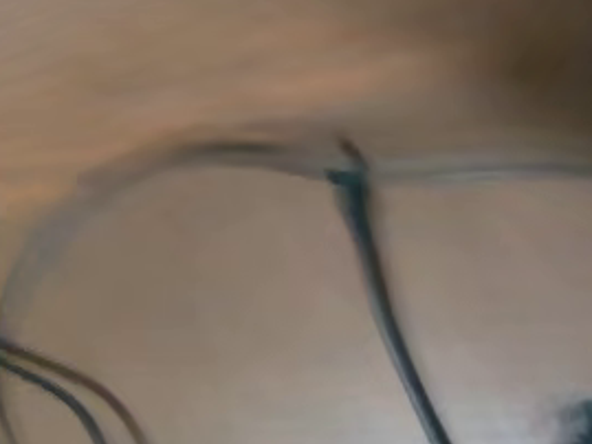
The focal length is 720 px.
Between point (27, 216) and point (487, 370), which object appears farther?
point (27, 216)

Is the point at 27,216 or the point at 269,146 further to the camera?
the point at 27,216

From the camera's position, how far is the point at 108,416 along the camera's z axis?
302 millimetres

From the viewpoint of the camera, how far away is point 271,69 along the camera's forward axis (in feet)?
0.950

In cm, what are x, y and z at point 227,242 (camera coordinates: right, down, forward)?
(-2.8, 0.8, 28.8)

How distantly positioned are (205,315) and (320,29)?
0.123 m

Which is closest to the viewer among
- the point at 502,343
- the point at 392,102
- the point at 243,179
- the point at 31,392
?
the point at 502,343

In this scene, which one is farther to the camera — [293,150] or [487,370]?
[293,150]

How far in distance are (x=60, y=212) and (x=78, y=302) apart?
0.044 meters

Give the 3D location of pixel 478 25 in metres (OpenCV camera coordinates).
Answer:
(0.063, -0.070, 0.260)

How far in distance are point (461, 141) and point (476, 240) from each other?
3.5cm

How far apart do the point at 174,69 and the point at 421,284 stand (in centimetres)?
14.1

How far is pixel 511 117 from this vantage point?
0.826ft

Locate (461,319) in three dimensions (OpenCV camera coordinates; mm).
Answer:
(55, 33, 251)

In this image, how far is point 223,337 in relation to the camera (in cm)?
28.5

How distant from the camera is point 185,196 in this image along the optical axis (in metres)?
0.298

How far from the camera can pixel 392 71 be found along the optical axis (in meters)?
0.269

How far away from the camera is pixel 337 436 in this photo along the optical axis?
0.262m

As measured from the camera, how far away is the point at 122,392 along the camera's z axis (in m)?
0.300

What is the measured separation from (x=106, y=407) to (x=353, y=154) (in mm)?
150

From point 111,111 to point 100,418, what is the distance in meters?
0.137

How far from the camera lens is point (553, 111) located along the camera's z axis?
0.809 ft

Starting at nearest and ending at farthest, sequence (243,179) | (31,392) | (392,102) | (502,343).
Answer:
(502,343) < (392,102) < (243,179) < (31,392)
